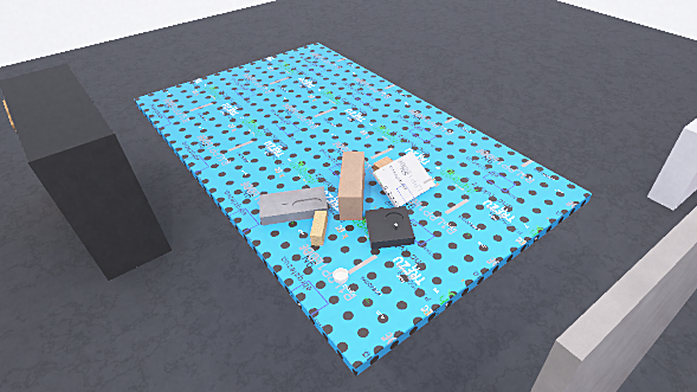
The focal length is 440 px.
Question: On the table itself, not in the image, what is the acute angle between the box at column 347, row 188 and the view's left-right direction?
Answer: 86 deg

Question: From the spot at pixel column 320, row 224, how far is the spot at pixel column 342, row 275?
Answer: 141 millimetres

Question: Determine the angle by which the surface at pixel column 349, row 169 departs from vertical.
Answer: 90 deg

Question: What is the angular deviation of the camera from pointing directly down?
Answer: 50 deg

